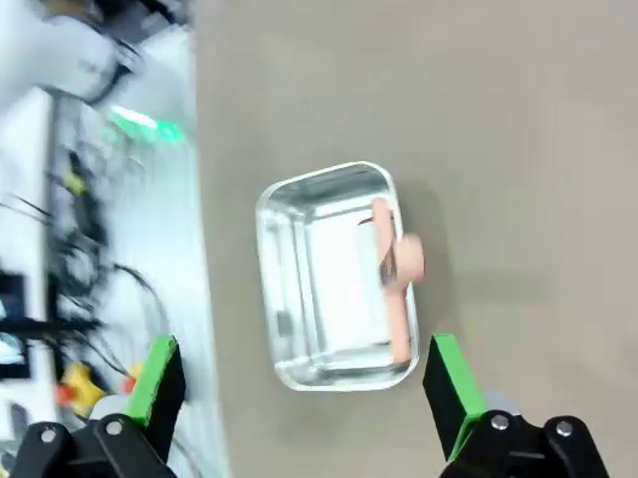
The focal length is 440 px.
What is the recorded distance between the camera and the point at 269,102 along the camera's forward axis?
47.4 cm

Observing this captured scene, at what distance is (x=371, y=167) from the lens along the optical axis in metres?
0.35

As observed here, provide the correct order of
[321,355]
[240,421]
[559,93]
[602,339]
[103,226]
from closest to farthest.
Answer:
1. [602,339]
2. [559,93]
3. [321,355]
4. [240,421]
5. [103,226]

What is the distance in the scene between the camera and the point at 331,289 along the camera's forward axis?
419 mm

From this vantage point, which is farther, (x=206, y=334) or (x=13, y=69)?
(x=206, y=334)

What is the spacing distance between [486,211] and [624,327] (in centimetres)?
15.8

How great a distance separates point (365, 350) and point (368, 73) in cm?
27.2

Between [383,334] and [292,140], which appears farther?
[292,140]

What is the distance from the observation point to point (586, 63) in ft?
1.08

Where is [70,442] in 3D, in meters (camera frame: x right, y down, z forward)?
(-0.058, 0.048, 0.084)

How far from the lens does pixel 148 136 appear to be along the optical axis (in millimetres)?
742

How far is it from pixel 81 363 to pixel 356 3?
0.78 meters

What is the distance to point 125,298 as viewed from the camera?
755 mm

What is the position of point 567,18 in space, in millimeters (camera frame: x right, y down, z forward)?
(239, -210, 338)

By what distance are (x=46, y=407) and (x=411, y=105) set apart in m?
0.94

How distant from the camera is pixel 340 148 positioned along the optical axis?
430mm

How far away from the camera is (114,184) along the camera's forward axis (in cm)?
80.1

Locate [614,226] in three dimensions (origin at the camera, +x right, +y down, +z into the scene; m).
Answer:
(0.246, -0.009, 0.310)

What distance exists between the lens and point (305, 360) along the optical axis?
0.40 m

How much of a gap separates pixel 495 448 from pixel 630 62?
39.2cm

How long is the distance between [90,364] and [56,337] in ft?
0.39

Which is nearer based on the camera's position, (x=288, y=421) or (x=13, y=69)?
(x=288, y=421)

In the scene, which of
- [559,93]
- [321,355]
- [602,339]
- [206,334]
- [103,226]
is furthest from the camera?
[103,226]
